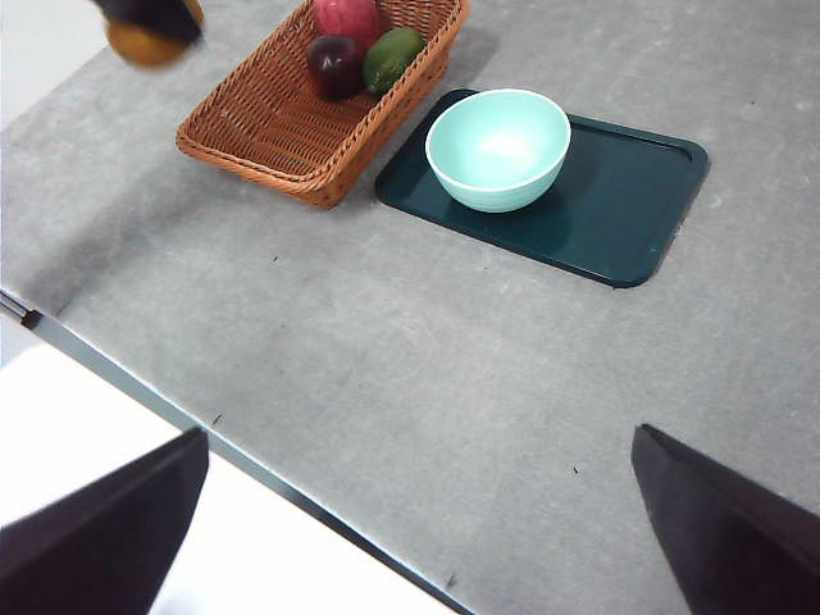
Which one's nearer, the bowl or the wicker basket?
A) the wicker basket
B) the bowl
B)
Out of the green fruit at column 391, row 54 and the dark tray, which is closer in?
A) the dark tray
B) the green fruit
A)
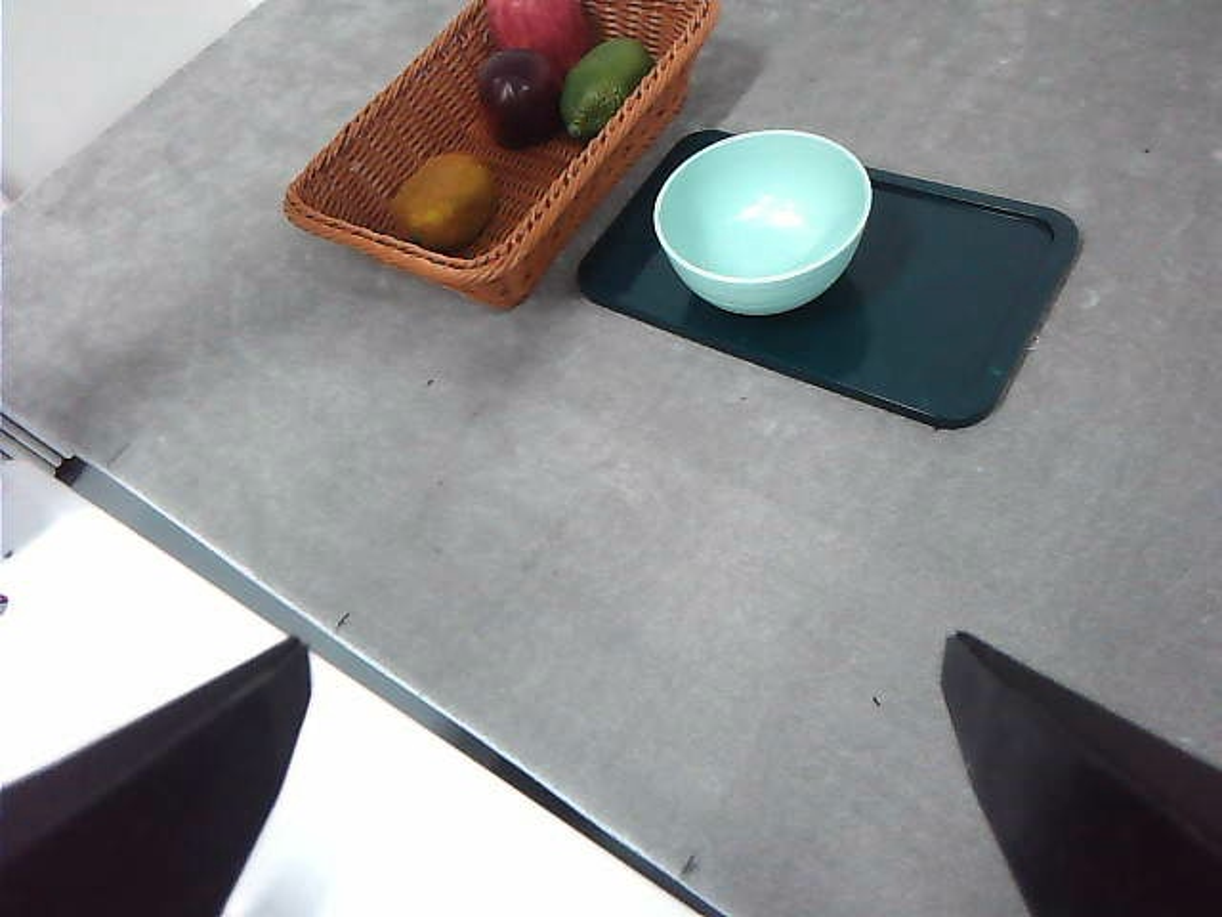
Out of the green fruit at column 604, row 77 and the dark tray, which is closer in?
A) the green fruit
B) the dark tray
B)
